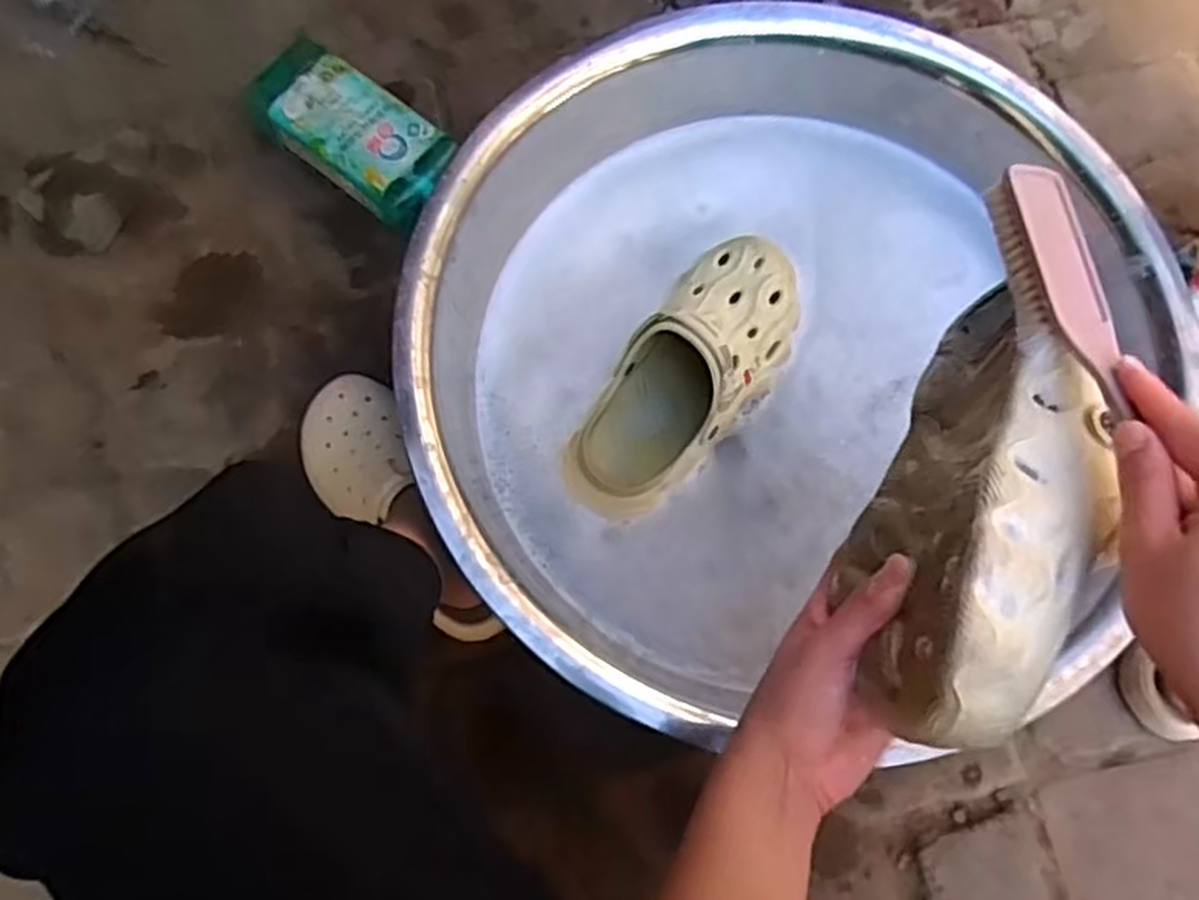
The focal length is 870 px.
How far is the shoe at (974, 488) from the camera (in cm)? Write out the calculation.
Edge pixels: (1073, 356), (892, 732)
Actual size across the view ≈ 20.6 cm
Size in pixels = √((1073 - 892)² + (732 - 356)²) = 417 px
Depth = focal length · actual size / size in pixels = 870 · 20.6 / 417 = 43.0 cm
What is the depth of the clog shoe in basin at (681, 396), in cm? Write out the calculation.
Edge pixels: (789, 257), (584, 505)
Actual size across the view ≈ 26.5 cm
Size in pixels = √((789 - 584)² + (505 - 257)²) = 322 px
Depth = focal length · actual size / size in pixels = 870 · 26.5 / 322 = 71.6 cm
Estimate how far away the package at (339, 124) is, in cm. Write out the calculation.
Edge pixels: (266, 67), (432, 192)
Actual size across the view ≈ 19.8 cm
Size in pixels = √((432 - 266)² + (192 - 67)²) = 208 px
Depth = focal length · actual size / size in pixels = 870 · 19.8 / 208 = 82.8 cm
